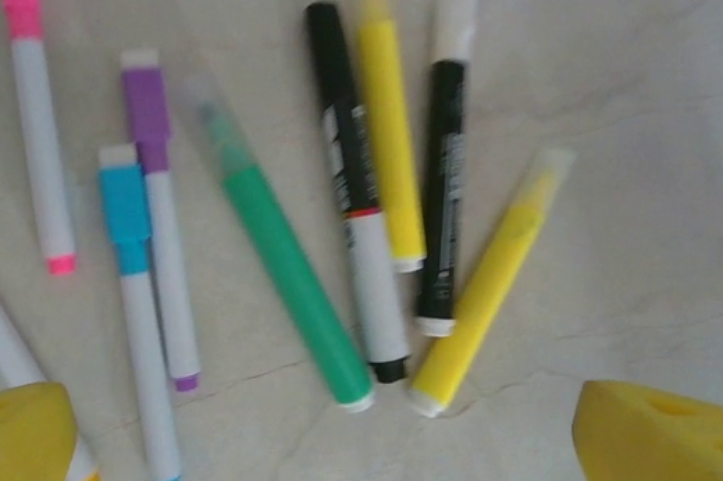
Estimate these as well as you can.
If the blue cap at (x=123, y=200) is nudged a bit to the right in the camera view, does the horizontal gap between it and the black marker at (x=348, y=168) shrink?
Yes.

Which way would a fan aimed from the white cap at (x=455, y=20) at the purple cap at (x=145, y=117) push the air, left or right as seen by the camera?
Left.

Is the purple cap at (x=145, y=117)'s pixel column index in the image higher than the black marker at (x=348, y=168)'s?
No.

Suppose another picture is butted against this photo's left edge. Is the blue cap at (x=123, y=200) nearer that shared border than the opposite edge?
Yes.

